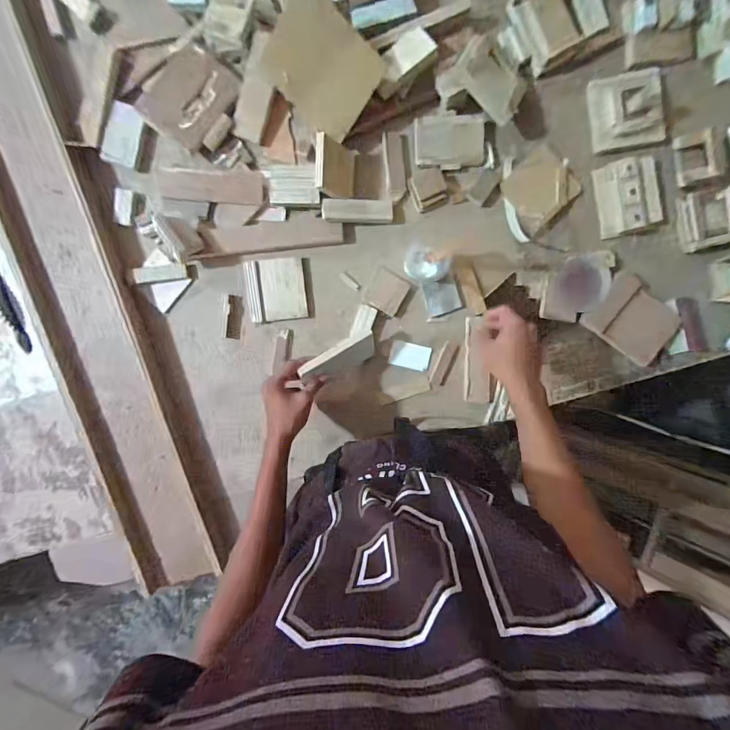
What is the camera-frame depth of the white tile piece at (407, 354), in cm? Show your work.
Opposite edges: (390, 351), (430, 361)
True size across the line of sight ≈ 7.6 cm
Size in pixels = sqrt((430 - 390)^2 + (361 - 351)^2) = 41 px
Focal length ≈ 350 px
Depth = focal length * true size / size in pixels = 350 * 7.6 / 41 = 64.9 cm
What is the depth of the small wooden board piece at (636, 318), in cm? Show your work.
Opposite edges: (605, 296), (666, 346)
True size across the line of sight ≈ 14.1 cm
Size in pixels = sqrt((666 - 605)^2 + (346 - 296)^2) = 79 px
Depth = focal length * true size / size in pixels = 350 * 14.1 / 79 = 62.5 cm
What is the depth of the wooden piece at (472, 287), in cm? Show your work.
Opposite edges: (460, 259), (478, 315)
True size across the line of sight ≈ 10.5 cm
Size in pixels = sqrt((478 - 460)^2 + (315 - 259)^2) = 59 px
Depth = focal length * true size / size in pixels = 350 * 10.5 / 59 = 62.3 cm
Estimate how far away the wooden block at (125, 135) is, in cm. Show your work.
Opposite edges: (131, 105), (116, 165)
True size across the line of sight ≈ 10.5 cm
Size in pixels = sqrt((131 - 116)^2 + (165 - 105)^2) = 62 px
Depth = focal length * true size / size in pixels = 350 * 10.5 / 62 = 59.3 cm
